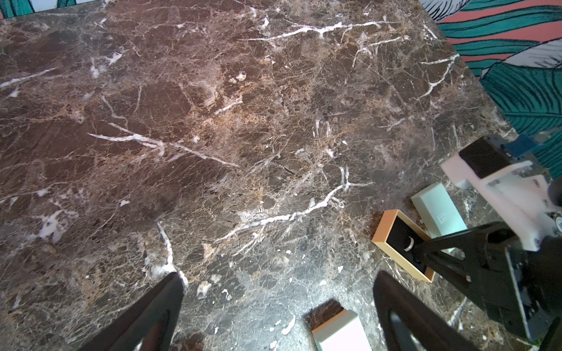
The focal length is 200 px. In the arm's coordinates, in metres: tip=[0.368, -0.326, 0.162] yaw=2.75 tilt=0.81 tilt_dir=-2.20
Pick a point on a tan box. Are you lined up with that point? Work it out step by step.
Tan box: pixel (391, 215)
Spot straight below the gripper: (246, 257)
Gap right in the picture ≈ 0.189 m
Gap up in the picture ≈ 0.046 m
Picture right, in the arm's axes = (cos(yaw), sin(yaw)) = (cos(2.75), sin(2.75)) = (-0.924, 0.382)
Picture up, in the arm's axes = (-sin(yaw), cos(yaw)) = (-0.382, -0.924)
Move = gap right × picture right + gap up × picture up = 0.189 × (-0.924, 0.382) + 0.046 × (-0.382, -0.924) = (-0.192, 0.030) m
New position = tip + move = (0.368, -0.326) + (-0.192, 0.030) = (0.176, -0.296) m
Distance to move = √((-0.192)² + 0.030²) = 0.194 m
Lined up (within 0.02 m)? 0.194 ≥ 0.02, so no
